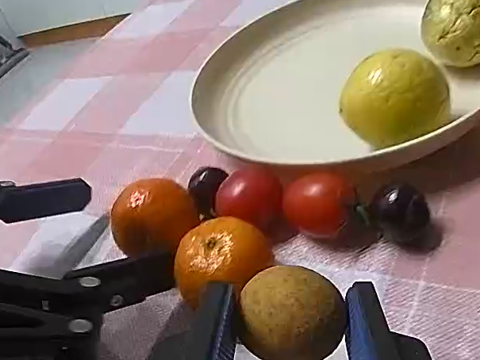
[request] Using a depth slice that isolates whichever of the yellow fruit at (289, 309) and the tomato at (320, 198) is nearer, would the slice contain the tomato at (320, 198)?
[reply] No
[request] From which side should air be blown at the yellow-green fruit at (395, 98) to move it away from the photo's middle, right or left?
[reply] Left
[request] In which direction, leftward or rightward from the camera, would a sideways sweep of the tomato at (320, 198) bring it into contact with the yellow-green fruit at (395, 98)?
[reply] Rightward
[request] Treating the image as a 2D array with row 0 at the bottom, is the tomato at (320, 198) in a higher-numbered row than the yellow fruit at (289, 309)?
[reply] Yes
